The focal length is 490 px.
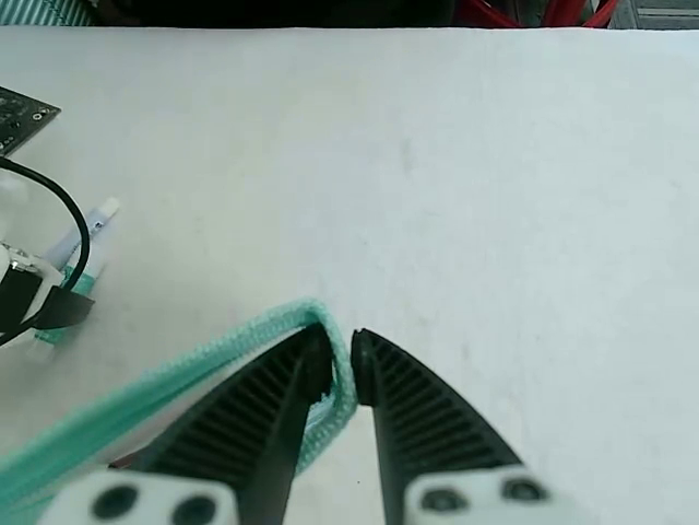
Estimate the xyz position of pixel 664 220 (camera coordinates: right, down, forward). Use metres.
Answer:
(0.206, -0.029, 0.337)

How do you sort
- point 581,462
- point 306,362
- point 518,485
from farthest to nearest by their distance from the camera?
1. point 581,462
2. point 306,362
3. point 518,485

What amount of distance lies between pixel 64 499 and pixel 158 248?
29.0 centimetres

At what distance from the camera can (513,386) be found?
0.306 metres

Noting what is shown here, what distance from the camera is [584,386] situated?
0.304 m

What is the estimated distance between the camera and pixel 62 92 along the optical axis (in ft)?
1.258

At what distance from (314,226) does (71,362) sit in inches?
7.03

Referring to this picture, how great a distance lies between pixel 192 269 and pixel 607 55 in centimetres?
34.7

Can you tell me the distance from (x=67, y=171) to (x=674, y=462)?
44.5cm

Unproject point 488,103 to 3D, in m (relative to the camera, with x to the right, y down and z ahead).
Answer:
(0.095, -0.119, 0.368)

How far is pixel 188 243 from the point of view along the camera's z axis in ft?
1.119

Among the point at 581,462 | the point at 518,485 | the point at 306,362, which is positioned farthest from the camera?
the point at 581,462

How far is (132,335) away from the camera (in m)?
0.322

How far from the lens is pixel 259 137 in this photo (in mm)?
366

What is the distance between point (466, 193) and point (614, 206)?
100 mm

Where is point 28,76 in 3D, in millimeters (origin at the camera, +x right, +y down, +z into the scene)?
(-264, -148, 390)

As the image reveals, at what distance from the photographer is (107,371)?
0.315 meters

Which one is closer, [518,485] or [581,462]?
[518,485]

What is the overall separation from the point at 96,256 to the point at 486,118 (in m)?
0.293

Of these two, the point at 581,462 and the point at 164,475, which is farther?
the point at 581,462

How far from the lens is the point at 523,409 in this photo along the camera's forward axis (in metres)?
0.302

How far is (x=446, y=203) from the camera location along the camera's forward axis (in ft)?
1.129
